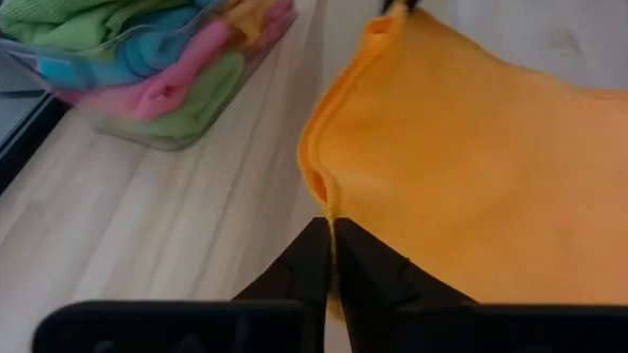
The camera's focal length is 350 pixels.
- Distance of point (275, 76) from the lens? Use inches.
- 12.9 inches
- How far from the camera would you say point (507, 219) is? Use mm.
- 194 millimeters
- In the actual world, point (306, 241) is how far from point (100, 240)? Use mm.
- 228 millimeters
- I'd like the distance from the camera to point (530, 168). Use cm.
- 20.9 centimeters
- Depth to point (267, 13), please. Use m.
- 0.337 meters
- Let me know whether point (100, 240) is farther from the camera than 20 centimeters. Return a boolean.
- true
